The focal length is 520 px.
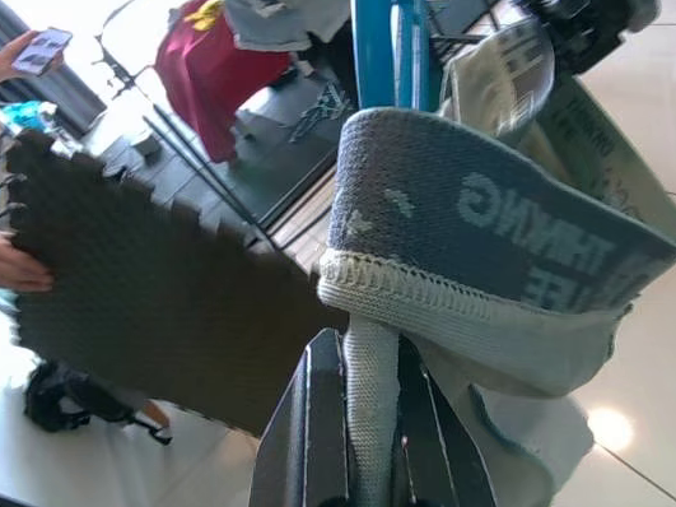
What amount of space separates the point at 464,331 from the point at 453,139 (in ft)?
0.112

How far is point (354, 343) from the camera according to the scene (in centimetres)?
8.2

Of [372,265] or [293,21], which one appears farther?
[293,21]

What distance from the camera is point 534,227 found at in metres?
0.110

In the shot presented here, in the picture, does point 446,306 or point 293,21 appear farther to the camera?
point 293,21

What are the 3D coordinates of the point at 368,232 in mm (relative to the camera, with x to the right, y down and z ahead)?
(5, -3, 84)

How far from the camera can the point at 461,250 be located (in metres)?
0.100

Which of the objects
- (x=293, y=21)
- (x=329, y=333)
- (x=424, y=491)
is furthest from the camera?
(x=293, y=21)

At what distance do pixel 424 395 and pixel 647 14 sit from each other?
0.312 m

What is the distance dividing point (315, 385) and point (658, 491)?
1022 millimetres

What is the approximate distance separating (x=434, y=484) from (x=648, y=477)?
1025 millimetres

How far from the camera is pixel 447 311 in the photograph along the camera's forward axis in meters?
0.087

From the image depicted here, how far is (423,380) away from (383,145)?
3.8 cm

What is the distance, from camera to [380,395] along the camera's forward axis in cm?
7.7

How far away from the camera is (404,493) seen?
6.7cm

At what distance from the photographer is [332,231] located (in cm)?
8.8

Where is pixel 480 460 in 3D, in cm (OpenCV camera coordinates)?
(2.0, 2.9, 7.2)

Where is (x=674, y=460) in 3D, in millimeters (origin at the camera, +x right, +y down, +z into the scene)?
(566, 349, 878)

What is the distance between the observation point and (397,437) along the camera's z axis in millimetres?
73

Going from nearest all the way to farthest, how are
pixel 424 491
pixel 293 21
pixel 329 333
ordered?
pixel 424 491
pixel 329 333
pixel 293 21

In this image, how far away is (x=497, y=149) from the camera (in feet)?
0.318

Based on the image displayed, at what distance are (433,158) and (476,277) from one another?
3.0 cm
